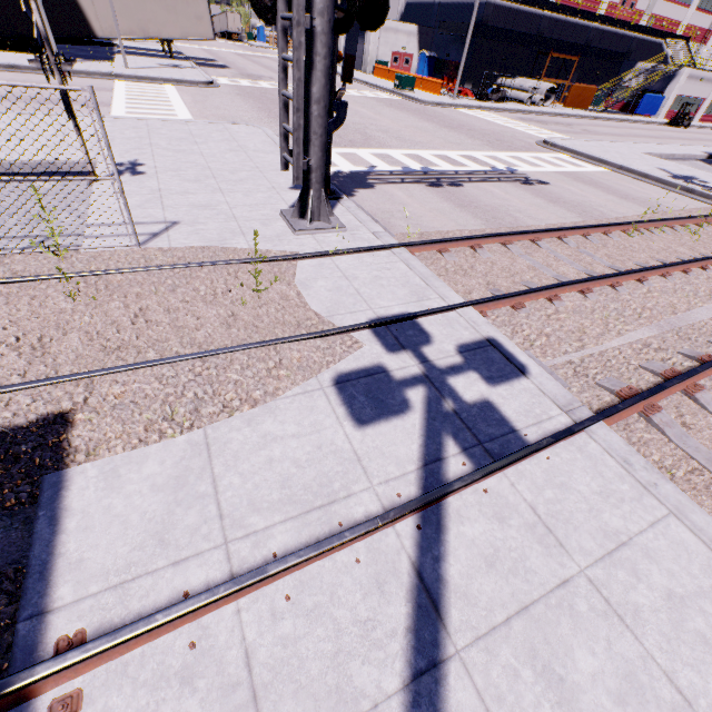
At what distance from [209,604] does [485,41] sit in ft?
168

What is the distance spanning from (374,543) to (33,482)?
2.77 m

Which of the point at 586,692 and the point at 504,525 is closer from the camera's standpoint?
the point at 586,692

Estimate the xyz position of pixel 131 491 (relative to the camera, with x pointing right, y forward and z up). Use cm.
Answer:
(-182, 289, -110)

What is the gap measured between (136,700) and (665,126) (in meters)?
58.2

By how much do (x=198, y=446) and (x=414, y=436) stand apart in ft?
6.78

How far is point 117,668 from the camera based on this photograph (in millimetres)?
2111

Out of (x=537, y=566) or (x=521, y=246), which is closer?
(x=537, y=566)

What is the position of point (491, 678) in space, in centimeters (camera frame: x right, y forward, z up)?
(86, 228, -206)

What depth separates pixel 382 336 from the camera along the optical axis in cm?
479

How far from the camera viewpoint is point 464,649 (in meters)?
2.37

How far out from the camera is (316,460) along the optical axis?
3291mm

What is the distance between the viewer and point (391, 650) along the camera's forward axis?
7.62 feet

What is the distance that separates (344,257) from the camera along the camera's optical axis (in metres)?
6.38

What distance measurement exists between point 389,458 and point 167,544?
6.31 feet

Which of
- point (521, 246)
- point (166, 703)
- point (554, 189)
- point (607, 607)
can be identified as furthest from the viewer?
point (554, 189)

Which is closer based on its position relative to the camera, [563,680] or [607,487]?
[563,680]

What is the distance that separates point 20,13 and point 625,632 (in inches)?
1582

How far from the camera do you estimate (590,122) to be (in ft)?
106

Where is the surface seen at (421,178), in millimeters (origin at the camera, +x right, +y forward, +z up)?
(2164, 11836, 5899)

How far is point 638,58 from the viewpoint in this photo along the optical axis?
1825 inches

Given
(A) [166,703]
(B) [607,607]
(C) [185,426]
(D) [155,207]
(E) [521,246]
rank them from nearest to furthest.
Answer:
(A) [166,703] < (B) [607,607] < (C) [185,426] < (D) [155,207] < (E) [521,246]

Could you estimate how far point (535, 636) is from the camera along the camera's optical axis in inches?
97.2
